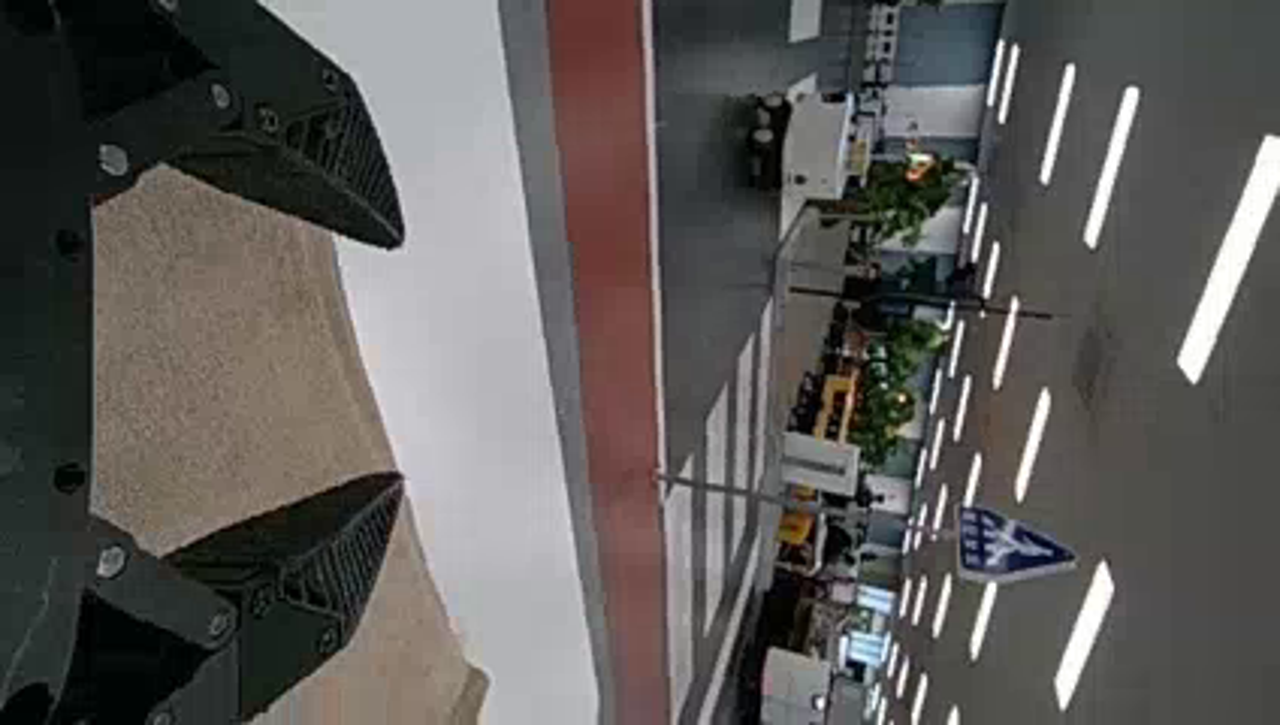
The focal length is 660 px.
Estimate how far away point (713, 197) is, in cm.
413.5
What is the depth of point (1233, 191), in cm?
342.7
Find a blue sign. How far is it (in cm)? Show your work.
Location: (1006, 551)
Opposite edges: (958, 545), (1061, 545)
Apparent size = 1061 - 958 = 103 px
Actual size ≈ 45.1 cm
Depth = focal length * actual size / apparent size = 660 * 45.1 / 103 = 289.0 cm
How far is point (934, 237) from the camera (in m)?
13.605
